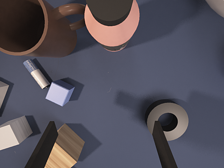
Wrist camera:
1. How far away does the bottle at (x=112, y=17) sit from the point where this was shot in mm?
Around 85 millimeters.
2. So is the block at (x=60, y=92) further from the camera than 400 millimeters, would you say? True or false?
False
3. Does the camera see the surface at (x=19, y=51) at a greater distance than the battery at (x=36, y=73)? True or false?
False
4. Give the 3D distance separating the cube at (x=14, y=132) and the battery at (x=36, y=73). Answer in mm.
About 98 millimeters, straight-line.
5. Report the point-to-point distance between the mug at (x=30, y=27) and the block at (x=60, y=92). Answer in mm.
They're about 102 millimeters apart.
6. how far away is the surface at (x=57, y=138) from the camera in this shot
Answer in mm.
Its depth is about 199 millimeters.
